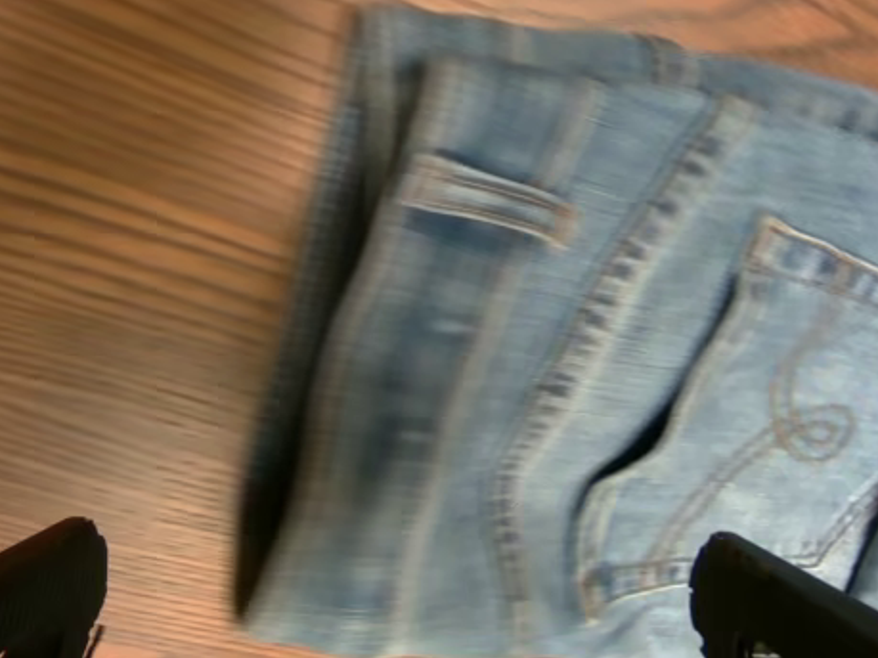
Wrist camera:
Which is closer, the denim at [658, 247] or the pocket at [766, 467], to the gripper fingertips?

denim

